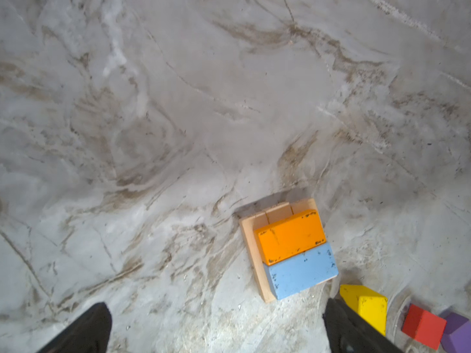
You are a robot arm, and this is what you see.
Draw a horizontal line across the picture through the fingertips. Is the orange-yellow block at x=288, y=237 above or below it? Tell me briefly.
The orange-yellow block at x=288, y=237 appears above the fingertips in the picture.
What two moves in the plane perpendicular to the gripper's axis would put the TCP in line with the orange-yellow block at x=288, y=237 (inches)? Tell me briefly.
Shift 2.4 inches right and 1.3 inches down.
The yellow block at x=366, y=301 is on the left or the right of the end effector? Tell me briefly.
For the yellow block at x=366, y=301, it's right.
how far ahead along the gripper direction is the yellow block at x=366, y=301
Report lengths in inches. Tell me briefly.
2.9 inches or so.
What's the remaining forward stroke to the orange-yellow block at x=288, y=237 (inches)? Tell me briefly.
Something like 3.7 inches.
